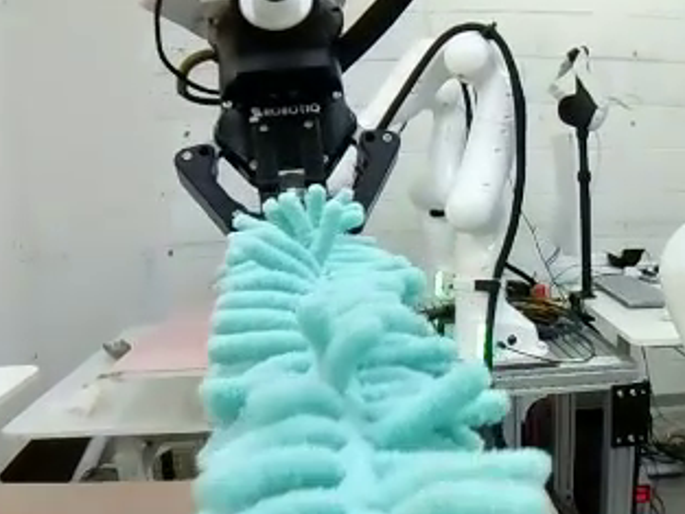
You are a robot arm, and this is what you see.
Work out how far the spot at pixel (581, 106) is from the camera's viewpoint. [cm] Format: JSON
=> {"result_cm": 202.8}
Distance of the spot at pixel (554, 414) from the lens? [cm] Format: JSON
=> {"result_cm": 194.2}
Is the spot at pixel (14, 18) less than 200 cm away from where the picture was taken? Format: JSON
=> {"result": false}
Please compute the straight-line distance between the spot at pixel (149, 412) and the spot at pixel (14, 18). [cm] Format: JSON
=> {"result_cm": 216.6}
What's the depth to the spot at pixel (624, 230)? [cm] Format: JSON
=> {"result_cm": 332.9}
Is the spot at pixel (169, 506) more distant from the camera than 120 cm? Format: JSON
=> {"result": false}
